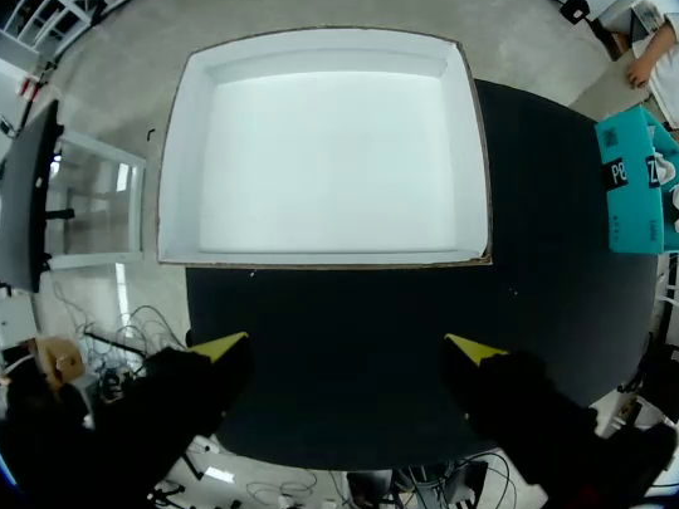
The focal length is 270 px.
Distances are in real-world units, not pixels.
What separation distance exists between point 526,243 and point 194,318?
54.1cm

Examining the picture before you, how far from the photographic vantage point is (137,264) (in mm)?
1191

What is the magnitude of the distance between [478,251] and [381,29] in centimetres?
29.9

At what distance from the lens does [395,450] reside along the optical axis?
1.219 feet

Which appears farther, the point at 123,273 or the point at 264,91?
the point at 123,273

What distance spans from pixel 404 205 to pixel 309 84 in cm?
23.3

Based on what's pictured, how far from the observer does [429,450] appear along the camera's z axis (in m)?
0.37

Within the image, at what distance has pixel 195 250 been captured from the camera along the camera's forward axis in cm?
34.3

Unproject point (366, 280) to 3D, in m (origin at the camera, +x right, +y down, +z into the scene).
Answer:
(0.036, 0.036, 0.356)

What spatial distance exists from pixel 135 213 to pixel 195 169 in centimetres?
121.6

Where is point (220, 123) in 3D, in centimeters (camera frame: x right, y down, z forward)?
(-18.7, -20.3, 34.8)

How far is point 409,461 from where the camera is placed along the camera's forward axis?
373 millimetres

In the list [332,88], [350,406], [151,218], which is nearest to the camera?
[332,88]

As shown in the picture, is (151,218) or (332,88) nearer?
(332,88)

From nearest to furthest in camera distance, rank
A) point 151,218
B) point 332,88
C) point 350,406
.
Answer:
point 332,88 → point 350,406 → point 151,218

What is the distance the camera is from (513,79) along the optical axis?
40.80 inches

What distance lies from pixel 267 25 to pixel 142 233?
4.589 feet

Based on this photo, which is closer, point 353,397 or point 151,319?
point 353,397

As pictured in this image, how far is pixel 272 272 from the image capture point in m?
0.36

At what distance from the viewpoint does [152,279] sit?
46.97 inches

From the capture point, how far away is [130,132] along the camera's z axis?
1.15m

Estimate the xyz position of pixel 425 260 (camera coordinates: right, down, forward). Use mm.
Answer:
(89, 7, 265)

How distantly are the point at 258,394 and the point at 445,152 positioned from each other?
0.47 meters
